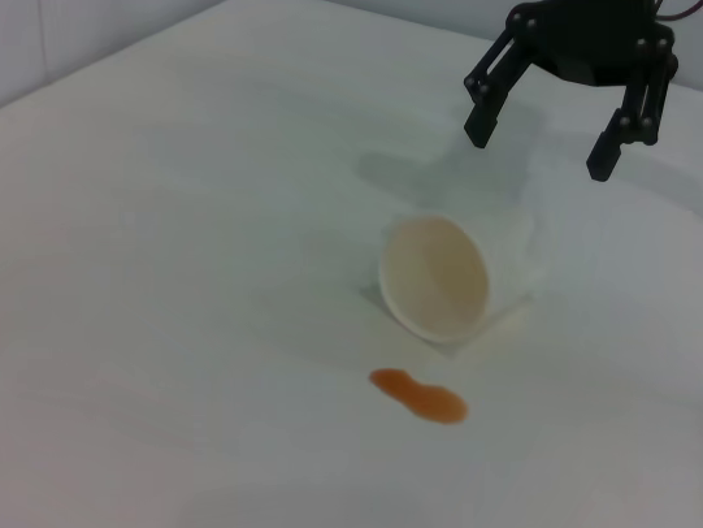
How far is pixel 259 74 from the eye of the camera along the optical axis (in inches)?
28.08

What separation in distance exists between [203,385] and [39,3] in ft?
1.268

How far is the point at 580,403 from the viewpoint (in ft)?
1.326

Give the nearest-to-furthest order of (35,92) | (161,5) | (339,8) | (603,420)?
(603,420) < (35,92) < (161,5) < (339,8)

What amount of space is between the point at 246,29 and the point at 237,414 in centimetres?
54.6

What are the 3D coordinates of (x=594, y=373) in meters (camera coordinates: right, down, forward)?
(0.130, 0.059, 0.426)

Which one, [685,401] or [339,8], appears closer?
[685,401]

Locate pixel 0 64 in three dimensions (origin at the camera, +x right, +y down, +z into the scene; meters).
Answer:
(-0.256, -0.146, 0.587)

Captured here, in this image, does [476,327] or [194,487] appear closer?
[194,487]

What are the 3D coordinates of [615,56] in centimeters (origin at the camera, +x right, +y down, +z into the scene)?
(14.1, -11.1, 42.9)

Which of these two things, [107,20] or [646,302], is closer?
[646,302]

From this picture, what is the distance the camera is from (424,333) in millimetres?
432

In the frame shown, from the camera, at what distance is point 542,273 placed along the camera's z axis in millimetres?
502

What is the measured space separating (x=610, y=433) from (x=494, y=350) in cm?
7.3

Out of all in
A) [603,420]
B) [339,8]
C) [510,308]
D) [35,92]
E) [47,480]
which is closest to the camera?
[47,480]

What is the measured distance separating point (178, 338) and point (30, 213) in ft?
0.474

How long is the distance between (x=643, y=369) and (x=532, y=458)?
0.350 ft

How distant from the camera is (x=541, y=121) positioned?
71.6 centimetres

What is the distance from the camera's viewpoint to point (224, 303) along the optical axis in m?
0.430

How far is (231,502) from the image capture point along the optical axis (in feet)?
1.057

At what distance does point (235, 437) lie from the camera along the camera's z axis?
351 millimetres

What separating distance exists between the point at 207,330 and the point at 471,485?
154 millimetres

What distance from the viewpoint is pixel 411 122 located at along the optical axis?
673mm
